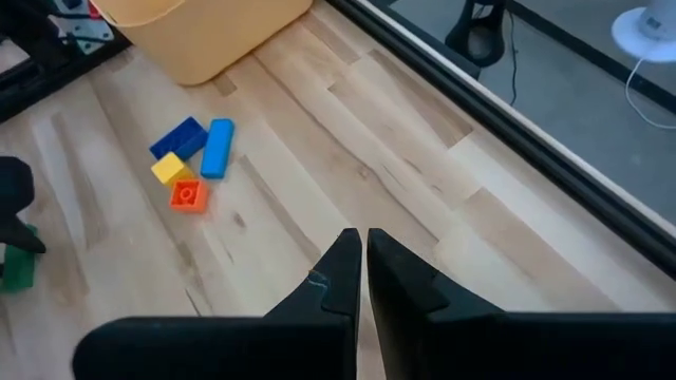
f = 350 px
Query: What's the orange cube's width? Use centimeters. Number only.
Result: 3.9
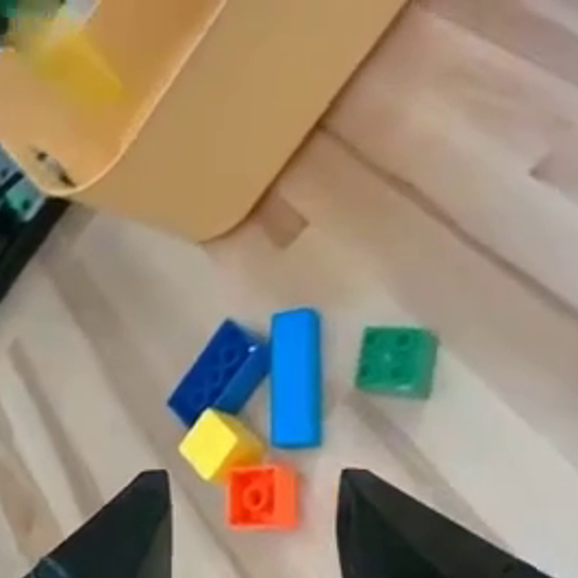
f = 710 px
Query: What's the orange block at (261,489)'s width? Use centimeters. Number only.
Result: 3.7
